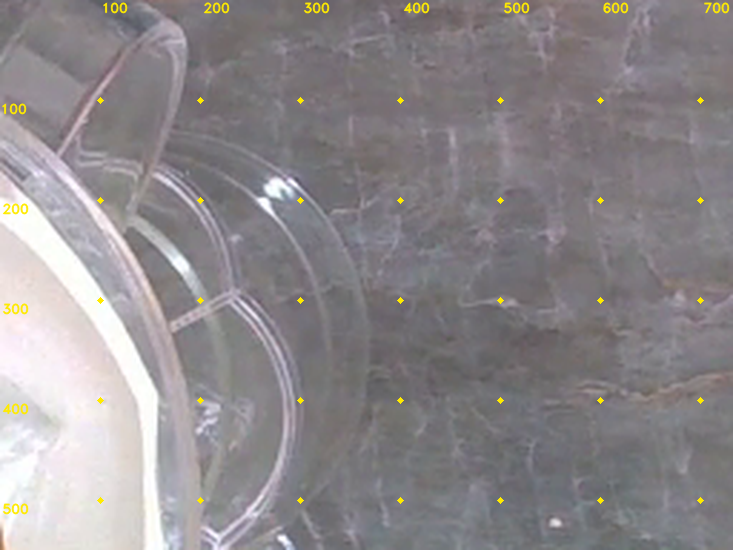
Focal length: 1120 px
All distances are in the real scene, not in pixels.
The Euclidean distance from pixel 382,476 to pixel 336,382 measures 27 millimeters.
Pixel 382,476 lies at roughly 299 millimeters from the camera.
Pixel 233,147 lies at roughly 298 millimeters from the camera.
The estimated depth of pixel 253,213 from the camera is 299 millimeters.
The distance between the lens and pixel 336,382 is 299 millimeters.
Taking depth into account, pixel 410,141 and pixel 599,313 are 66 millimeters apart.
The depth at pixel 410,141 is 293 millimeters.
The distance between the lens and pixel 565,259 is 290 millimeters.
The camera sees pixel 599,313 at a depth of 289 millimeters.
